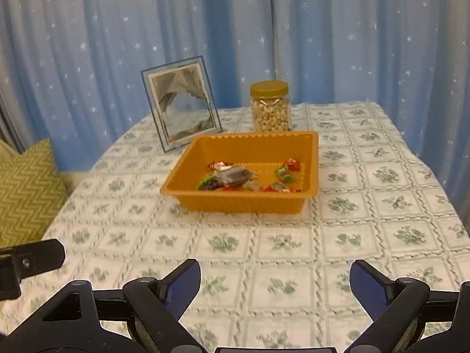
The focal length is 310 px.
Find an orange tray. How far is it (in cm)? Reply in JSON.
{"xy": [251, 203], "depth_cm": 51.1}
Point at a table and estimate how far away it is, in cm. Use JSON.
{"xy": [378, 235], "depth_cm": 46.1}
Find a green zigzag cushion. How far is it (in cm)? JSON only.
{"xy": [21, 190], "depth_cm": 86.0}
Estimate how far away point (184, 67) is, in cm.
71.6
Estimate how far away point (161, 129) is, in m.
0.714
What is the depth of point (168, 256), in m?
0.464
